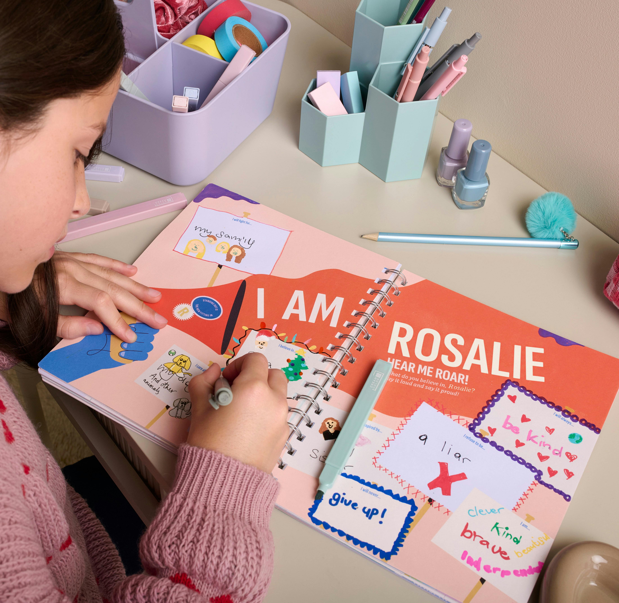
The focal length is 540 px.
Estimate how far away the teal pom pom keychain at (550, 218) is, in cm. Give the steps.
Edge pixels: (525, 216), (576, 216)
Actual size across the line of sight ~ 6.5 cm
Size in pixels = 576 - 525 = 51 px
Distance = focal length * actual size / size in pixels = 540 * 6.5 / 51 = 68.8 cm
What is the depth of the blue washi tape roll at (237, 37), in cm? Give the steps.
Edge pixels: (226, 19), (258, 55)
Actual size across the line of sight ~ 6.6 cm
Size in pixels = sqrt((258 - 226)**2 + (55 - 19)**2) = 48 px
Distance = focal length * actual size / size in pixels = 540 * 6.6 / 48 = 74.2 cm
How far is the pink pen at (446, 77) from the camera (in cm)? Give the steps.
Edge pixels: (465, 55), (424, 100)
Actual size across the line of sight ~ 7.2 cm
Size in pixels = sqrt((465 - 424)**2 + (100 - 55)**2) = 61 px
Distance = focal length * actual size / size in pixels = 540 * 7.2 / 61 = 63.7 cm
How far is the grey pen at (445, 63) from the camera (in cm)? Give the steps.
Edge pixels: (415, 96), (481, 35)
Actual size across the line of sight ~ 10.8 cm
Size in pixels = sqrt((481 - 415)**2 + (96 - 35)**2) = 90 px
Distance = focal length * actual size / size in pixels = 540 * 10.8 / 90 = 64.8 cm
